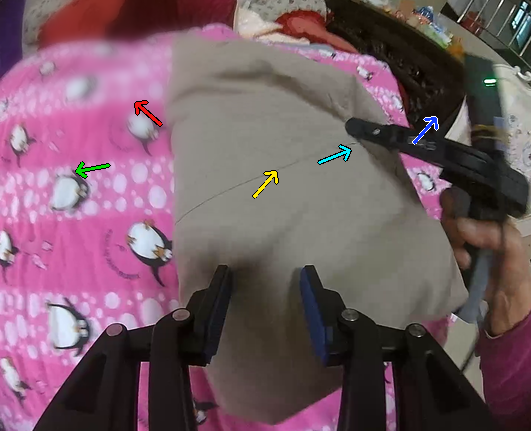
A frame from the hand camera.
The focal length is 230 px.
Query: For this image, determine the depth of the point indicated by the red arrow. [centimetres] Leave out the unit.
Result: 21
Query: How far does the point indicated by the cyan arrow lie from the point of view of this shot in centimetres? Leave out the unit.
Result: 16
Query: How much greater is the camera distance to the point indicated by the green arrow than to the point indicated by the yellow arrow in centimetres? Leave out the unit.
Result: 3
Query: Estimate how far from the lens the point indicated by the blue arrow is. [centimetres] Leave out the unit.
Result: 57
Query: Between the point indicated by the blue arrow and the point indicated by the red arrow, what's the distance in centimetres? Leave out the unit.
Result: 84
